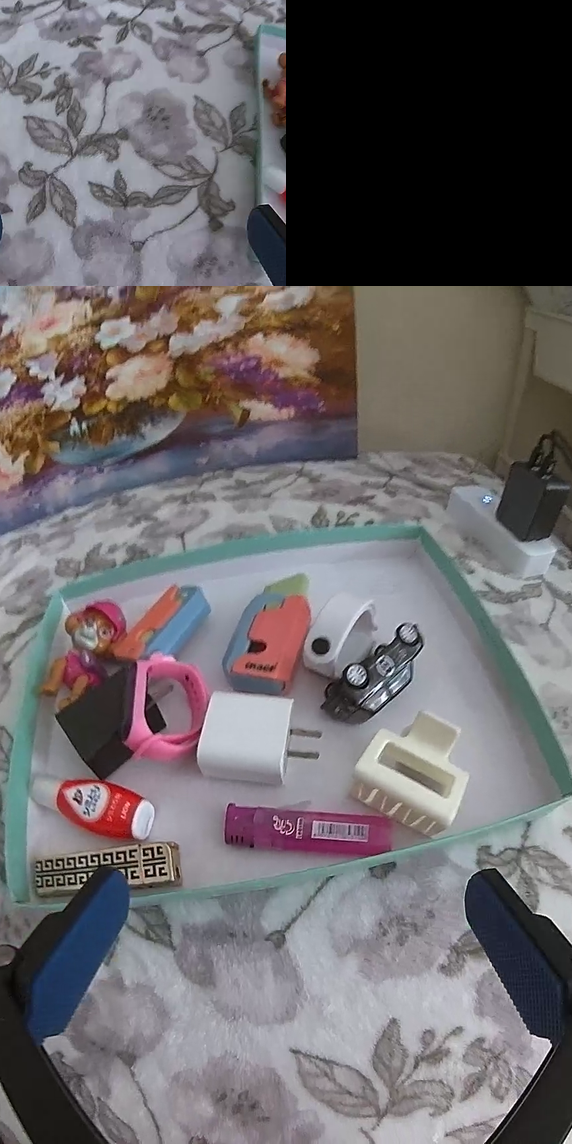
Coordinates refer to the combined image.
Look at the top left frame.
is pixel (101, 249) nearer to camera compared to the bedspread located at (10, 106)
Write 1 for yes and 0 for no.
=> 1
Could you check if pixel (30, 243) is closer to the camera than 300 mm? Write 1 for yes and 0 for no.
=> 1
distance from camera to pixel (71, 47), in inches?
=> Depth: 11.6 in.
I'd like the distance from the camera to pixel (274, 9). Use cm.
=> Around 33.6 cm.
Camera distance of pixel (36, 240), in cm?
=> It's roughly 20.7 cm from the lens.
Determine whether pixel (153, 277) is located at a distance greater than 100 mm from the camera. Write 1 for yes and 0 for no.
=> 1
